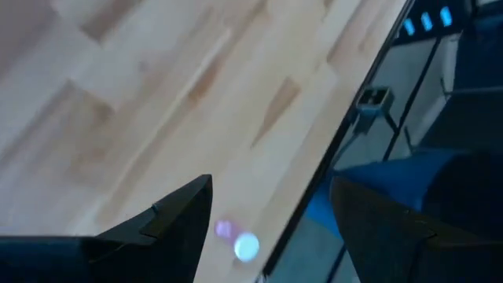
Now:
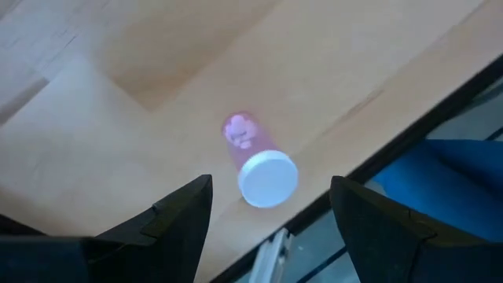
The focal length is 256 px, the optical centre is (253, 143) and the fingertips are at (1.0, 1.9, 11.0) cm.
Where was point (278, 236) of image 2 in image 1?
[260, 280]
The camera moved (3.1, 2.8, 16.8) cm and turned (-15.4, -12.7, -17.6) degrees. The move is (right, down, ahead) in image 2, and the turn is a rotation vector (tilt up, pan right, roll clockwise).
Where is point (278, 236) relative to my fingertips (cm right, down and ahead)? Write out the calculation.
Same point in image 1: (260, 280)
Lens distortion: small, but there's too little parallax to triangulate reliably
Depth ≈ 22.6 cm
Right of the camera = (x − centre x) × depth / focal length = (278 − 253) × 22.6 / 256 = 2.2 cm
Down from the camera = (y − centre y) × depth / focal length = (236 − 143) × 22.6 / 256 = 8.2 cm
From the fingertips = (right, down, depth) − fingertips = (2.2, 8.2, 22.6) − (1.0, 1.9, 11.0) = (1.2, 6.3, 11.6) cm
Between the fingers? no
